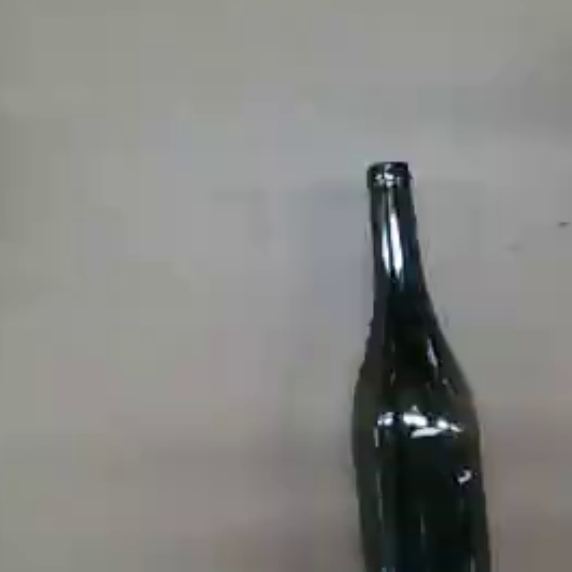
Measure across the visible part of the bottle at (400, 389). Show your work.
Real span ≈ 7.2 cm
Edge pixels: (355, 394), (465, 384)
Span in pixels = √((465 - 355)² + (394 - 384)²) = 110 px
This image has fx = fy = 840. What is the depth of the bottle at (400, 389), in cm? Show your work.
Depth = focal length · real span / span in pixels = 840 · 7.2 / 110 = 55.0 cm
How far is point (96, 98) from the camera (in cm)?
57.3
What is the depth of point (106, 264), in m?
0.589
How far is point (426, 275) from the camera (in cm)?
59.1
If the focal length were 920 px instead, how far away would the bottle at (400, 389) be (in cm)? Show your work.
Depth = focal length · real span / span in pixels = 920 · 7.2 / 110 = 60.2 cm
